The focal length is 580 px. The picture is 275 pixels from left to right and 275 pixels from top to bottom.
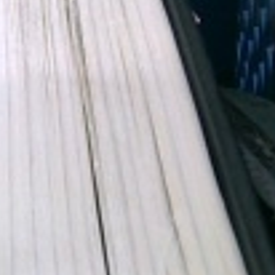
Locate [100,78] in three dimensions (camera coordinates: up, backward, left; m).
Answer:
(0.009, -0.087, 0.006)

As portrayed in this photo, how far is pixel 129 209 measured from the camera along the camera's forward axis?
0.252 ft

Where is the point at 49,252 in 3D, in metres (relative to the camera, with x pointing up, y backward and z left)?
(-0.014, -0.073, 0.011)

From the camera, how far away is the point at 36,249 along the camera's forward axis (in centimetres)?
7.3

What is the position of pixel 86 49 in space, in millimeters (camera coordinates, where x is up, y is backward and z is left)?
(14, -90, 8)

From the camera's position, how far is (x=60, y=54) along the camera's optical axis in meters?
0.09

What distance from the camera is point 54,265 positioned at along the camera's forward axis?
0.236 feet

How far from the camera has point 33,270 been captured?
2.80 inches

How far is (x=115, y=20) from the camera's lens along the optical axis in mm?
93

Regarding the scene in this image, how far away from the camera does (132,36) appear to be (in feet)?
0.30

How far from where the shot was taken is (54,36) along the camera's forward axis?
9.1 cm

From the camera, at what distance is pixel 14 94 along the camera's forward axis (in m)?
0.09
